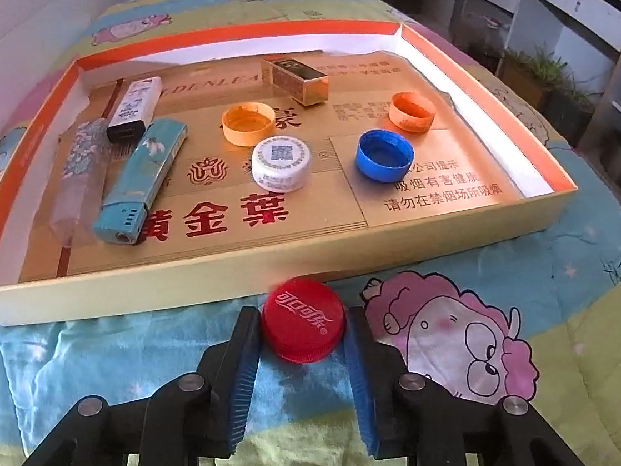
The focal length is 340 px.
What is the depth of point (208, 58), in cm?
26.1
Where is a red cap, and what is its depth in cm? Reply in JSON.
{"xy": [303, 315], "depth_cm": 11.7}
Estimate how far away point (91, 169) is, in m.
0.151
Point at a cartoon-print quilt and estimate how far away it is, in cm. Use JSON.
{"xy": [568, 317], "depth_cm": 13.0}
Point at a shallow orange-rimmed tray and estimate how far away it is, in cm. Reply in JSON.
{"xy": [482, 182], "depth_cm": 18.4}
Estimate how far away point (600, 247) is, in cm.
15.9
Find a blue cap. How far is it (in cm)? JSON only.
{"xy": [383, 159], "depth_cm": 18.2}
